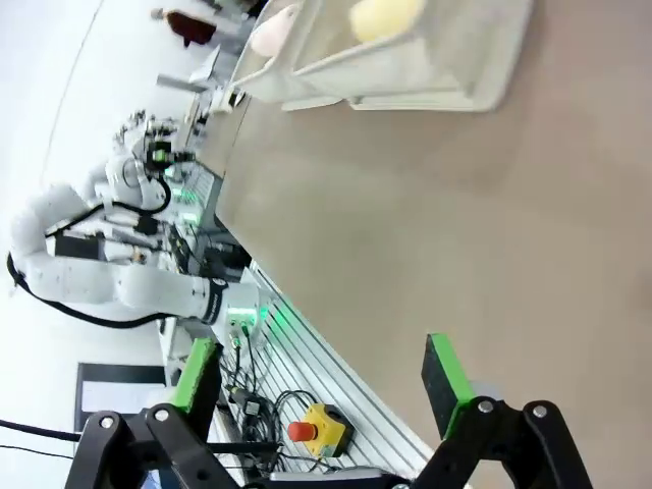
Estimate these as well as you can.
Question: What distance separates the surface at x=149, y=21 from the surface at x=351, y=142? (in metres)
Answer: Best guess: 5.236 m.

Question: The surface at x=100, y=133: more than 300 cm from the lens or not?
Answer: yes

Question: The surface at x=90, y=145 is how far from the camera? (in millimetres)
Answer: 4173 mm.

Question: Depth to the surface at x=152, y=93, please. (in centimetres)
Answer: It's roughly 438.8 cm from the lens.

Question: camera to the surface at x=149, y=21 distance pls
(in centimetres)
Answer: Close to 400.1 cm.

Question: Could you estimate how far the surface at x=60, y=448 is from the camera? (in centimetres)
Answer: The surface at x=60, y=448 sits about 216.8 cm away.

